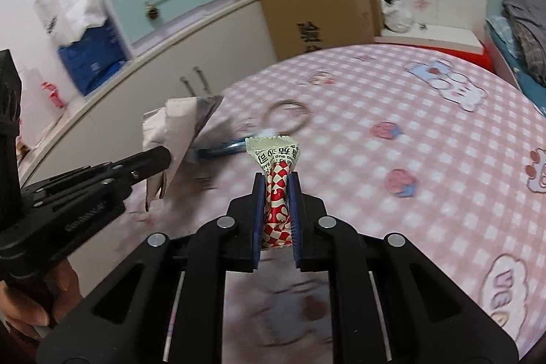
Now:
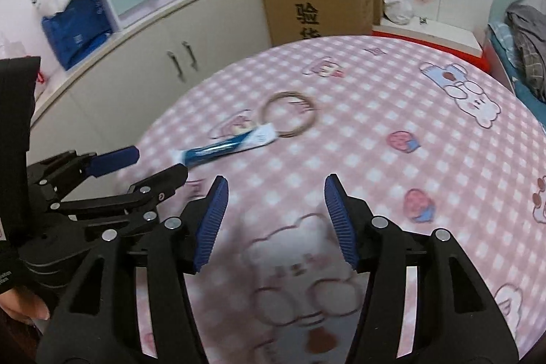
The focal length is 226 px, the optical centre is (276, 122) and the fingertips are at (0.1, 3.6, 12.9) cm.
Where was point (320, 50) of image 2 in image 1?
[314, 62]
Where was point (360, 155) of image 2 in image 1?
[346, 145]
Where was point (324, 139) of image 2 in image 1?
[315, 135]
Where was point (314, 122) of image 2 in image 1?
[307, 122]
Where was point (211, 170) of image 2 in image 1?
[220, 167]
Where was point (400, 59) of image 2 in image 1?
[387, 62]
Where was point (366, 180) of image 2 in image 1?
[352, 165]
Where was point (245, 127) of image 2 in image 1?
[249, 132]
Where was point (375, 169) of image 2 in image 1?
[360, 155]
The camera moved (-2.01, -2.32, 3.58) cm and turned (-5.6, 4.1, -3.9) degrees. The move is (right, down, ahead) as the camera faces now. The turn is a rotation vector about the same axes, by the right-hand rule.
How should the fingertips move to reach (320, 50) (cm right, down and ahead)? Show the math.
Same point in image 1: (314, 62)
Lens distortion: small
Without the rotation = (314, 62) rotated by (5.6, -4.1, 3.9) degrees = (303, 41)
Parallax in x = 303 - 320 = -17 px
Pixels from centre = 303 - 276 = 27 px
Depth = (focal length * move right - pixels from centre * move ahead) / parallax = (226 * (-2.01) - 27 * 3.58) / (-17) = (-454.26 - 96.66) / (-17) = -550.92 / (-17) = 32.4 cm
Right of the camera ≈ 6.7 cm
Down from the camera ≈ -10.8 cm
From the fingertips = (right, down, depth) - fingertips = (6.7, -10.8, 32.4) - (0.1, 3.6, 12.9) = (6.6, -14.4, 19.5) cm
Between the fingers? no
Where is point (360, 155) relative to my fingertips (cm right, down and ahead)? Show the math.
Same point in image 1: (346, 145)
Lens distortion: small
Without the rotation = (346, 145) rotated by (5.6, -4.1, 3.9) degrees = (327, 127)
Parallax in x = 327 - 360 = -33 px
Pixels from centre = 327 - 276 = 51 px
Depth = (focal length * move right - pixels from centre * move ahead) / parallax = (226 * (-2.01) - 51 * 3.58) / (-33) = (-454.26 - 182.58) / (-33) = -636.84 / (-33) = 19.3 cm
Right of the camera ≈ 7.6 cm
Down from the camera ≈ 3.0 cm
From the fingertips = (right, down, depth) - fingertips = (7.6, 3.0, 19.3) - (0.1, 3.6, 12.9) = (7.5, -0.6, 6.4) cm
Between the fingers? no
